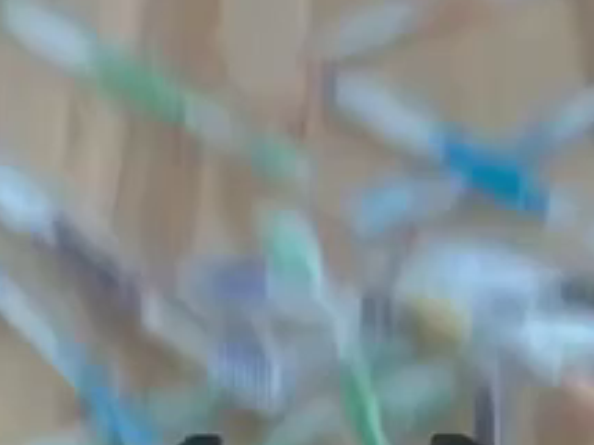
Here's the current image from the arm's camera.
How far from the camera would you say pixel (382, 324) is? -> 33.2 cm.
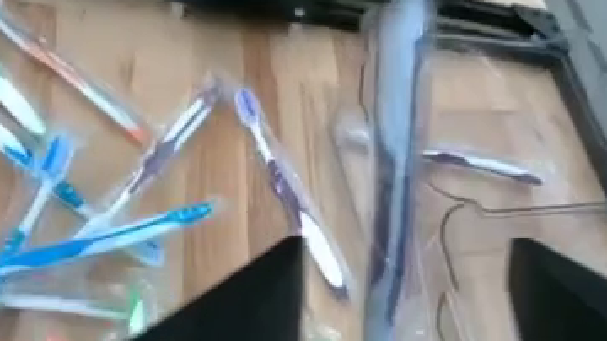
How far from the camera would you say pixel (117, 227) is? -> 35.2 cm.
